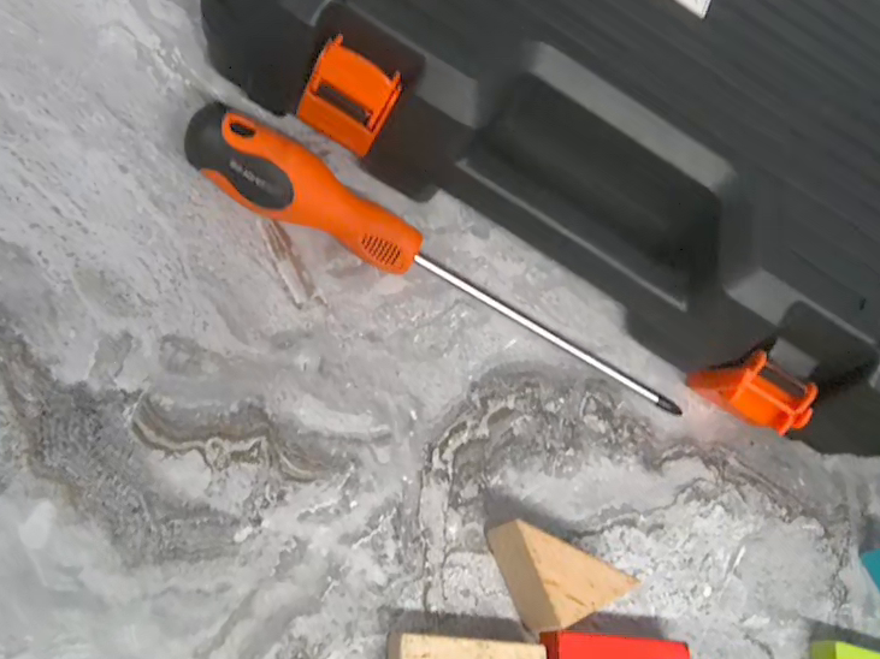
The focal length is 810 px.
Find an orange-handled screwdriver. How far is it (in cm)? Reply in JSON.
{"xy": [266, 172], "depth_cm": 33.6}
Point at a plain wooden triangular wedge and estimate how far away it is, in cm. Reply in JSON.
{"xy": [562, 583], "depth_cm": 32.0}
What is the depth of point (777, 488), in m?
0.39
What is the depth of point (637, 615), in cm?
34.3
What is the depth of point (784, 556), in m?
0.38
